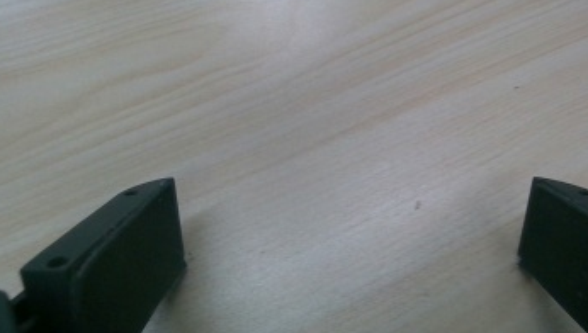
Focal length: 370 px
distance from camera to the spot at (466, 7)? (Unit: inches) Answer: 5.9
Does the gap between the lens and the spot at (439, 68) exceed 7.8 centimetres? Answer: yep
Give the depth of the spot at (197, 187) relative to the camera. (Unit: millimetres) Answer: 119
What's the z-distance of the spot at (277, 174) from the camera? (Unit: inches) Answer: 4.7
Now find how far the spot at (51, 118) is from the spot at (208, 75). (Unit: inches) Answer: 2.2
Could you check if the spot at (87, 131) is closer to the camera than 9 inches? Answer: yep
